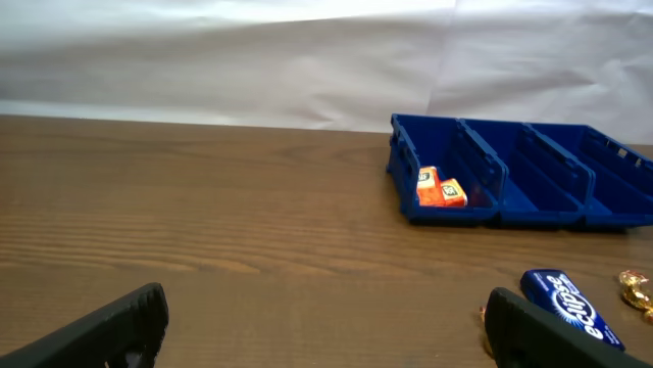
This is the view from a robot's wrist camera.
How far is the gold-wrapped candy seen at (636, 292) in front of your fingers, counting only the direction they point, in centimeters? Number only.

17.8

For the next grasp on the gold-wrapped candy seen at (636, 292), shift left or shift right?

right

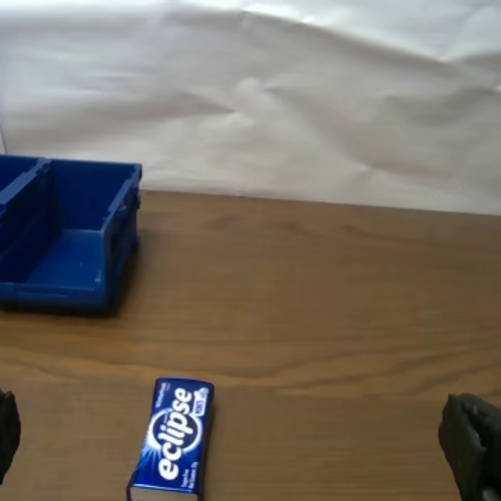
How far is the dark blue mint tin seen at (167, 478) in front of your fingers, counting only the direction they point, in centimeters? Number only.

7.8

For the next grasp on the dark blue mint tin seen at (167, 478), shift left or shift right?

left

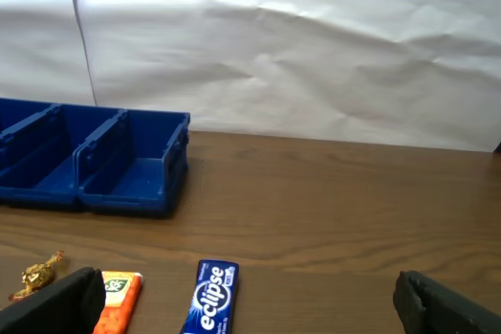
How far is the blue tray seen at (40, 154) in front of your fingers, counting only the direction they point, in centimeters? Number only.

29.8

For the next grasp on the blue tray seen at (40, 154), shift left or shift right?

left

